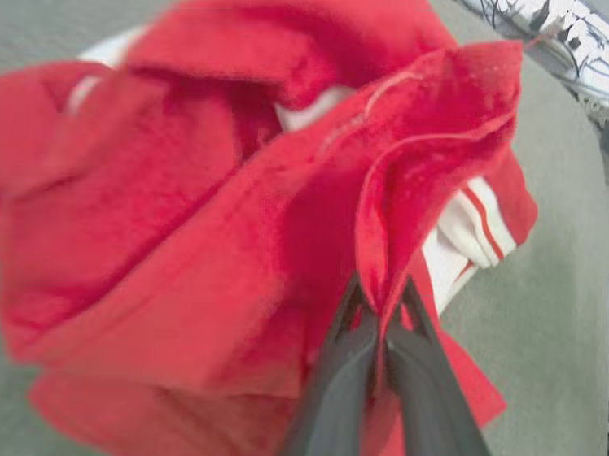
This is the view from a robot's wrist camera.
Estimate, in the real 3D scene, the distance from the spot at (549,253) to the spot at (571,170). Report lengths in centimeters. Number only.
9.7

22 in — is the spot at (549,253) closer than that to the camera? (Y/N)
Y

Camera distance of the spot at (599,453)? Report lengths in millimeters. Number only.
210

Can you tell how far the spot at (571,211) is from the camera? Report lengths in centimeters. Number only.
27.6

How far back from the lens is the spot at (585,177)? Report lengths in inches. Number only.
11.9

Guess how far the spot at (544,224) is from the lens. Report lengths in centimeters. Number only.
25.9

